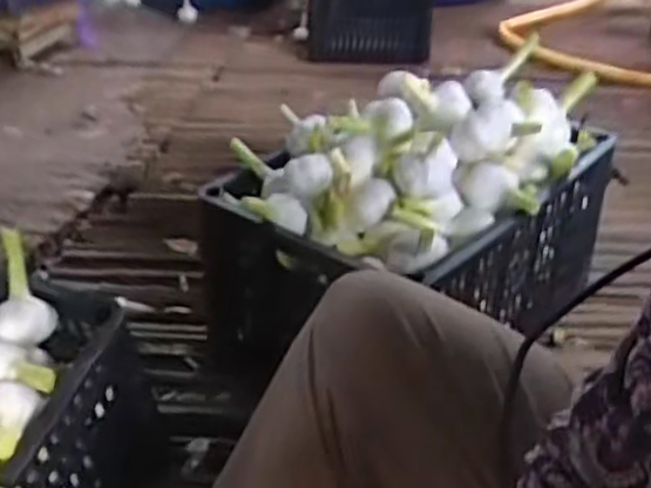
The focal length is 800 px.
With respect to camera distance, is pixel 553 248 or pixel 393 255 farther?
pixel 553 248

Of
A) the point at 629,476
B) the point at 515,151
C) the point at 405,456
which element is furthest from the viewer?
the point at 515,151

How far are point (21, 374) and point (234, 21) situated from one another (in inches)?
75.90

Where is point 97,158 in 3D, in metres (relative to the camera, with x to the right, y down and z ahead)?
(-0.442, -0.165, 1.548)

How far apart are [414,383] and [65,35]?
2.01 m

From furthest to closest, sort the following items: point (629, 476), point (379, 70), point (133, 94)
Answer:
point (379, 70) > point (133, 94) > point (629, 476)

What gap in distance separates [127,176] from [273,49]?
34.18 inches

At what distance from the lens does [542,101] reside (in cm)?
96.5

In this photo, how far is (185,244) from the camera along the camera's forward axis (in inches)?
49.95

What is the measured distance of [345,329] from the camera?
559 mm

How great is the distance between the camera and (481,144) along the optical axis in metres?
0.89

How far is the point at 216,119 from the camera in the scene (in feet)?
6.01

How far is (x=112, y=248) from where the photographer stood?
1.29 metres

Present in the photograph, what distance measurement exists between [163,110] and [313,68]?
441mm

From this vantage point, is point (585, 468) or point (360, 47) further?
point (360, 47)

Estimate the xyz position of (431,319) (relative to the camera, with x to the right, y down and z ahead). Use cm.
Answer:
(7.4, 5.3, 56.7)

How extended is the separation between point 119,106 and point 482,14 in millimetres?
1221

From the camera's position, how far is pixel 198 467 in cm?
86.0

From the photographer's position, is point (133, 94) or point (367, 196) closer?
point (367, 196)

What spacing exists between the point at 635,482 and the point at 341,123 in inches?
24.23

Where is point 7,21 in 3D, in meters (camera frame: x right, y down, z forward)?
(-0.806, -0.564, 2.016)

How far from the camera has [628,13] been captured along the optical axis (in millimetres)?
2320

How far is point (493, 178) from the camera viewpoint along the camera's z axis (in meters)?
0.88
